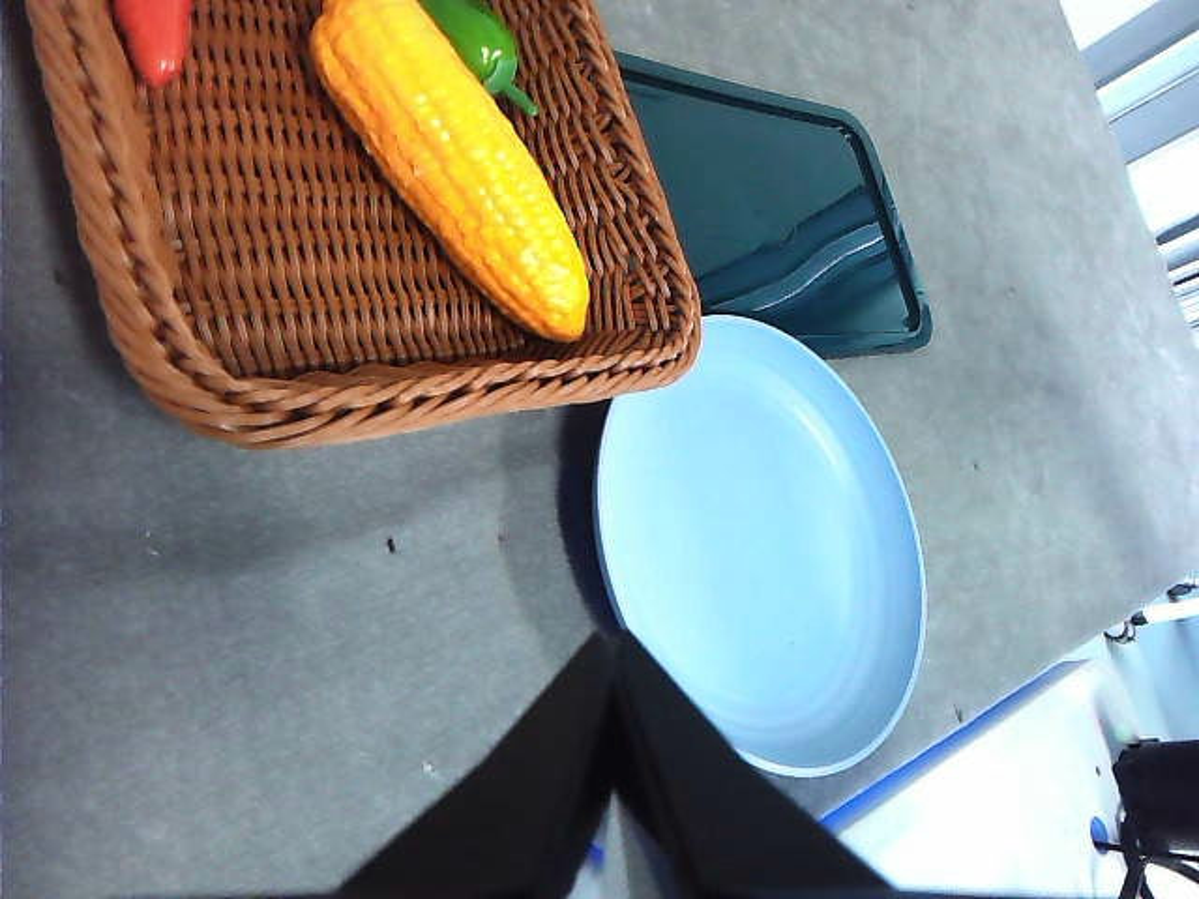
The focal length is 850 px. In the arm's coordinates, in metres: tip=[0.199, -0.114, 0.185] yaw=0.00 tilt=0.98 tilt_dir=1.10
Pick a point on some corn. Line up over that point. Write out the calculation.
Corn: pixel (426, 120)
Spot straight below the gripper: (286, 777)
Offset right in the image ≈ -0.007 m, after correcting for the viewing angle (in raw pixels, the point is right of the landing spot)
Offset up in the image ≈ 0.201 m
Image right, in the arm's axes = (cos(yaw), sin(yaw)) = (cos(0.00), sin(0.00)) = (1.000, 0.000)
Image up, in the arm's axes = (-sin(yaw), cos(yaw)) = (0.000, 1.000)
Move = offset right × image right + offset up × image up = -0.007 × (1.000, 0.000) + 0.201 × (0.000, 1.000) = (-0.007, 0.201) m
Goal = tip + move = (0.199, -0.114) + (-0.007, 0.201) = (0.192, 0.087) m
Distance to move = √((-0.007)² + 0.201²) = 0.201 m
Lined up already (within 0.02 m)? 0.201 ≥ 0.02, so no
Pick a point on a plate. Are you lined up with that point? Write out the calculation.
Plate: pixel (755, 525)
Spot straight below the gripper: (286, 777)
Offset right in the image ≈ 0.194 m
Offset up in the image ≈ 0.122 m
Image right, in the arm's axes = (cos(yaw), sin(yaw)) = (cos(0.00), sin(0.00)) = (1.000, 0.000)
Image up, in the arm's axes = (-sin(yaw), cos(yaw)) = (0.000, 1.000)
Move = offset right × image right + offset up × image up = 0.194 × (1.000, 0.000) + 0.122 × (0.000, 1.000) = (0.194, 0.122) m
Goal = tip + move = (0.199, -0.114) + (0.194, 0.122) = (0.393, 0.008) m
Distance to move = √(0.194² + 0.122²) = 0.229 m
Lined up (within 0.02 m)? 0.229 ≥ 0.02, so no
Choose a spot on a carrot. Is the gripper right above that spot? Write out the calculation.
Carrot: pixel (152, 32)
Spot straight below the gripper: (286, 777)
Offset right in the image ≈ -0.089 m
Offset up in the image ≈ 0.201 m
Image right, in the arm's axes = (cos(yaw), sin(yaw)) = (cos(0.00), sin(0.00)) = (1.000, 0.000)
Image up, in the arm's axes = (-sin(yaw), cos(yaw)) = (0.000, 1.000)
Move = offset right × image right + offset up × image up = -0.089 × (1.000, 0.000) + 0.201 × (0.000, 1.000) = (-0.089, 0.201) m
Goal = tip + move = (0.199, -0.114) + (-0.089, 0.201) = (0.110, 0.087) m
Distance to move = √((-0.089)² + 0.201²) = 0.220 m
Lined up (within 0.02 m)? 0.220 ≥ 0.02, so no
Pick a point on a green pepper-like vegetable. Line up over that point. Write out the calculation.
Green pepper-like vegetable: pixel (476, 32)
Spot straight below the gripper: (286, 777)
Offset right in the image ≈ 0.007 m
Offset up in the image ≈ 0.255 m
Image right, in the arm's axes = (cos(yaw), sin(yaw)) = (cos(0.00), sin(0.00)) = (1.000, 0.000)
Image up, in the arm's axes = (-sin(yaw), cos(yaw)) = (0.000, 1.000)
Move = offset right × image right + offset up × image up = 0.007 × (1.000, 0.000) + 0.255 × (0.000, 1.000) = (0.007, 0.255) m
Goal = tip + move = (0.199, -0.114) + (0.007, 0.255) = (0.206, 0.141) m
Distance to move = √(0.007² + 0.255²) = 0.255 m
Lined up already (within 0.02 m)? 0.255 ≥ 0.02, so no
